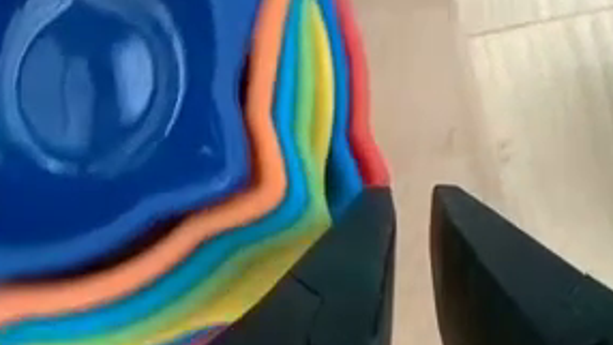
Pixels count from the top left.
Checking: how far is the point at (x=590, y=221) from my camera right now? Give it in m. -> 0.152
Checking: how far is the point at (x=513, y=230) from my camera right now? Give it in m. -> 0.087
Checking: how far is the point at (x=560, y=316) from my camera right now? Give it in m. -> 0.065
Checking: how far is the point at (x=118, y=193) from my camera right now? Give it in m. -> 0.090
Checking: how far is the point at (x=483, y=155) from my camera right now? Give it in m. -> 0.154
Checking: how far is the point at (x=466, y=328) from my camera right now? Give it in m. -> 0.086
